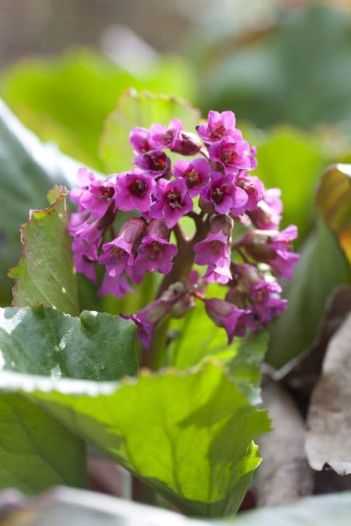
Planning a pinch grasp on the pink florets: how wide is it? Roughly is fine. approximately 9 centimetres
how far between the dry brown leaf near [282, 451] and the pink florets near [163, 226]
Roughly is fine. approximately 12 centimetres
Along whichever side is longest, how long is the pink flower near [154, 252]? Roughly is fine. approximately 2 centimetres
